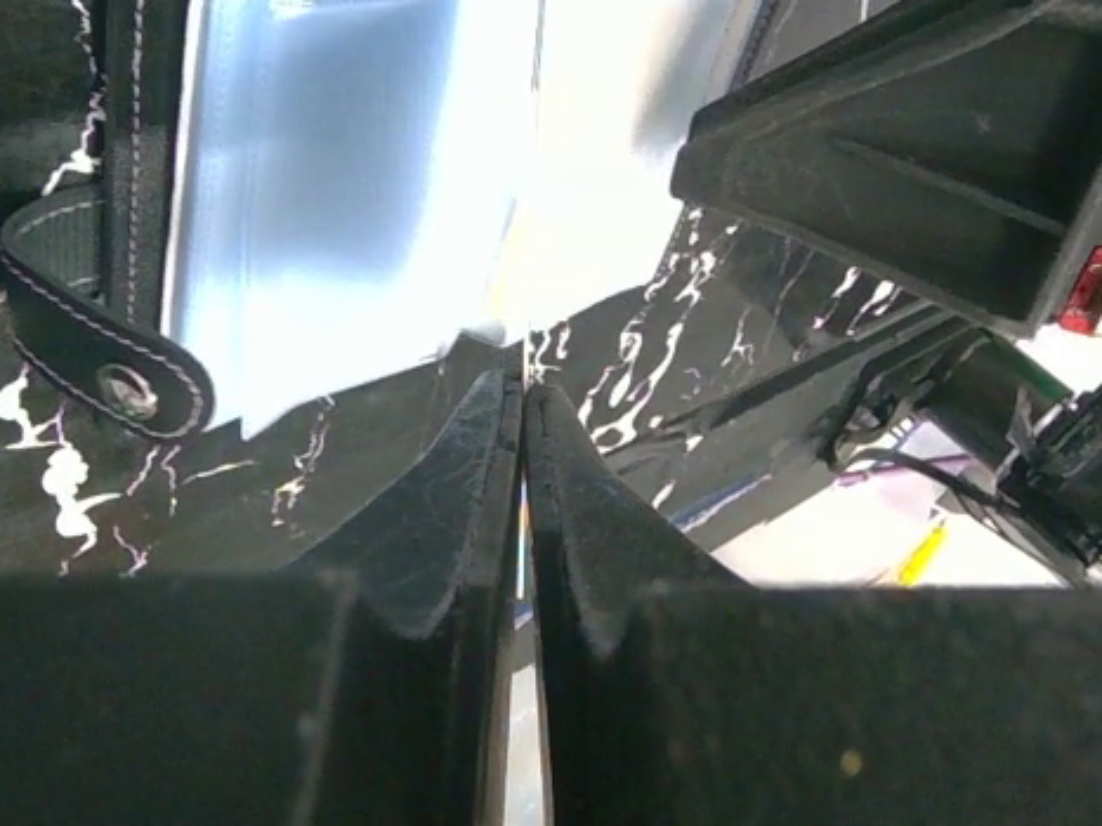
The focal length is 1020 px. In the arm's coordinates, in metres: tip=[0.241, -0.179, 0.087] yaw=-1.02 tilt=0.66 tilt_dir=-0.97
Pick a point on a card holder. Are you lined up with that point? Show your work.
Card holder: pixel (397, 109)
Going straight down, the gripper lands at: (294, 152)
Error right in the image ≈ 0.021 m
Error up in the image ≈ -0.001 m
Image right, in the arm's axes = (cos(yaw), sin(yaw)) = (cos(-1.02), sin(-1.02)) = (0.523, -0.852)
Image up, in the arm's axes = (-sin(yaw), cos(yaw)) = (0.852, 0.523)
Move = error right * image right + error up * image up = 0.021 * (0.523, -0.852) + (-0.001) * (0.852, 0.523) = (0.010, -0.018) m
Target = tip + move = (0.241, -0.179) + (0.010, -0.018) = (0.251, -0.197) m
Distance to move = sqrt(0.010^2 + (-0.018)^2) = 0.021 m
Lined up (within 0.02 m)? 0.021 >= 0.02, so no
